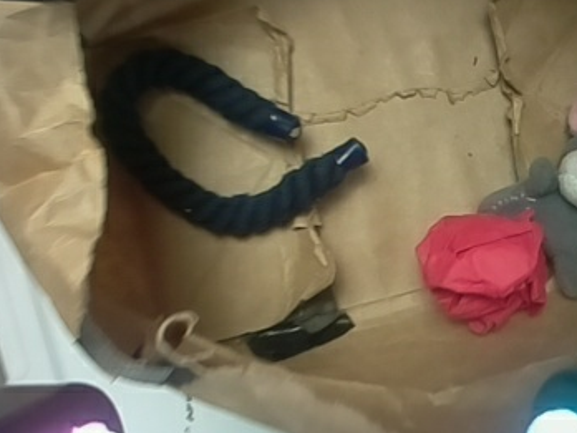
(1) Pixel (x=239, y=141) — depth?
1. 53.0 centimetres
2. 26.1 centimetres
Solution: 2.
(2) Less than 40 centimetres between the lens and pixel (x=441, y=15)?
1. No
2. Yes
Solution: 2.
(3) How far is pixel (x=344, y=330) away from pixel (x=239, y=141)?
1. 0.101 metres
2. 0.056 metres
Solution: 1.
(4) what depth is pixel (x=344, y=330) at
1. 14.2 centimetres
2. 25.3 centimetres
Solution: 2.
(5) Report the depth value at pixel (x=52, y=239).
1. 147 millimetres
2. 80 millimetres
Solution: 1.
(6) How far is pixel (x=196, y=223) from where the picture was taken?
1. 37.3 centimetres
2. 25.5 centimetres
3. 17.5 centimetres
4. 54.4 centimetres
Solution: 2.
